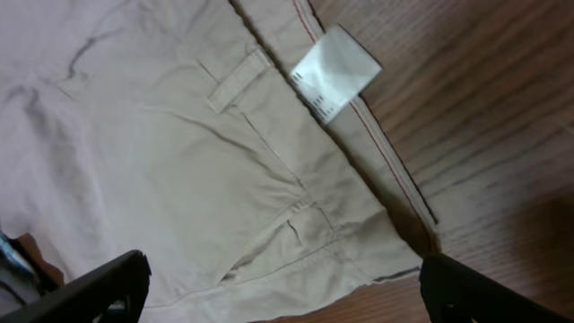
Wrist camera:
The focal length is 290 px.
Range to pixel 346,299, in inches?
10
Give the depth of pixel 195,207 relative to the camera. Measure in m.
0.25
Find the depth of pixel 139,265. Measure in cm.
9
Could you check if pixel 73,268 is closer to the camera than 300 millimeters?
no
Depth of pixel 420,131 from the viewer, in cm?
17
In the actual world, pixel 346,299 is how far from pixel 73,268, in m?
0.40
